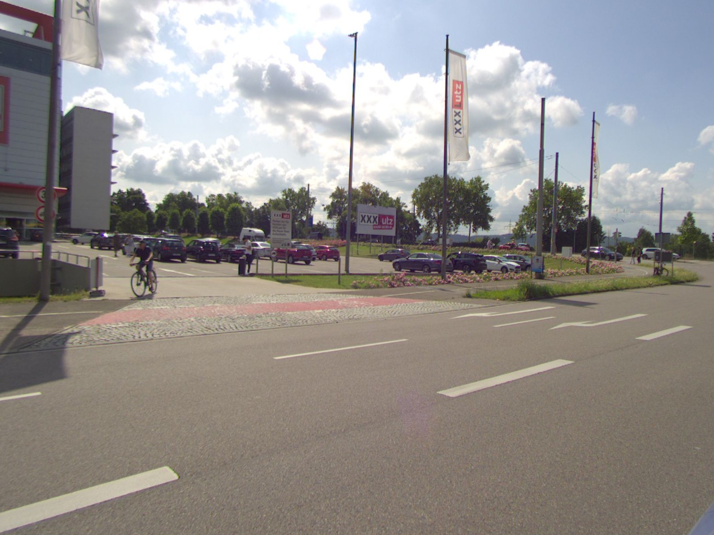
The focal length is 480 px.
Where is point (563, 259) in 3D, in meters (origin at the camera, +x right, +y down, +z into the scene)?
(21.70, -0.86, 51.25)

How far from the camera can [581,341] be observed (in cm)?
885

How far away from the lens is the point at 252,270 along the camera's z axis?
27.4m

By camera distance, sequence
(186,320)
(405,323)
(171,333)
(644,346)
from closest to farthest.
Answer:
(644,346), (171,333), (186,320), (405,323)

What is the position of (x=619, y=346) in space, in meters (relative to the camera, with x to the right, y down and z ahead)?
(4.52, 1.29, 8.46)

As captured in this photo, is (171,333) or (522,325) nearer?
(171,333)

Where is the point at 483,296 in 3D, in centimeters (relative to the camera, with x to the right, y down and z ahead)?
(459, 101, 1763)

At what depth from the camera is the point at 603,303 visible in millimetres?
16208

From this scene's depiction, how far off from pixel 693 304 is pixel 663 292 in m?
5.70

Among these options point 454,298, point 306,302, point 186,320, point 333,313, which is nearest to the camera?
point 186,320

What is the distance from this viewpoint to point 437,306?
15.2 metres

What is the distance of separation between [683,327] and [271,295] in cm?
1106

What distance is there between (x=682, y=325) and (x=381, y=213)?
62865mm

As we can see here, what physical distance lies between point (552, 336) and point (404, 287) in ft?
33.7

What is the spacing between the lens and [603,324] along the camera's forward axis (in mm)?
11203

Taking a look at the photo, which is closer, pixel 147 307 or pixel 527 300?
pixel 147 307

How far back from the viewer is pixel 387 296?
16901 millimetres

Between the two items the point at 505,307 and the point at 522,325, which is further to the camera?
the point at 505,307

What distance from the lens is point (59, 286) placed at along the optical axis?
1676cm

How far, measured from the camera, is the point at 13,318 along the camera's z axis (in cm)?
969

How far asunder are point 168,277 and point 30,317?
10708 mm

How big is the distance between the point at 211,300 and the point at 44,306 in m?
4.08

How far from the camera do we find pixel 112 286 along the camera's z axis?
52.2 ft
